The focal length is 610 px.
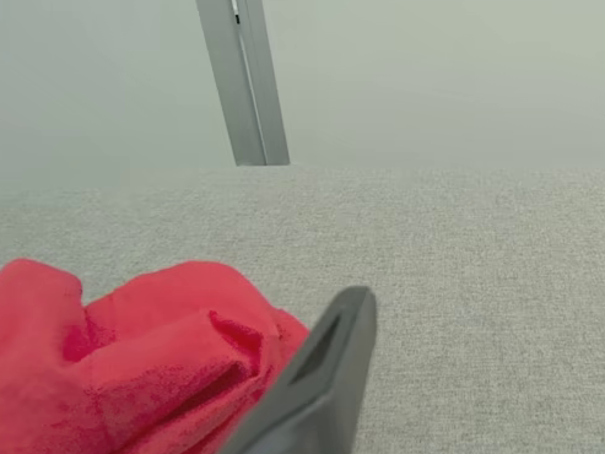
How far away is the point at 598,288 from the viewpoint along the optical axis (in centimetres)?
28.7

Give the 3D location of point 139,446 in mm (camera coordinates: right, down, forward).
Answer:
(-47, 65, 195)

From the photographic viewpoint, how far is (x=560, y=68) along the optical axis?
690 mm

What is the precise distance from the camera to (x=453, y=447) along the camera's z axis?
0.22 meters

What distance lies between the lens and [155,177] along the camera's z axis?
501mm

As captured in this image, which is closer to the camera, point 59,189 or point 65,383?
point 65,383

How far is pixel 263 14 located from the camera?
0.75m

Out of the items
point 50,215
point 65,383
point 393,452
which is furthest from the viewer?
point 50,215

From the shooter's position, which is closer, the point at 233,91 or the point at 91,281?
the point at 91,281

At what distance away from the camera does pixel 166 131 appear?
860mm

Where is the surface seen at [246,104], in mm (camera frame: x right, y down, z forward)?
(-65, -152, 815)

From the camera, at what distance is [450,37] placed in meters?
0.71

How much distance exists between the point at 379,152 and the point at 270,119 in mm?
143

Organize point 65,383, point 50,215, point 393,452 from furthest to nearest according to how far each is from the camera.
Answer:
point 50,215
point 393,452
point 65,383

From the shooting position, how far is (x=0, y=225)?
0.45 meters

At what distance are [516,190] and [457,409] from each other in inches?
8.21

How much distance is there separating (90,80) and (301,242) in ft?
1.88

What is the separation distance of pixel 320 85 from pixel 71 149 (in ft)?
1.14

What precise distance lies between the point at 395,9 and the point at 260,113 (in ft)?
0.71

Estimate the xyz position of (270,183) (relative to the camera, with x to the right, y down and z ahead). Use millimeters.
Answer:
(-21, -32, 471)

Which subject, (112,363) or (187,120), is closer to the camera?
(112,363)

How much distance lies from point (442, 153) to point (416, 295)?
0.51 metres

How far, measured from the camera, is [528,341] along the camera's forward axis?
264 mm
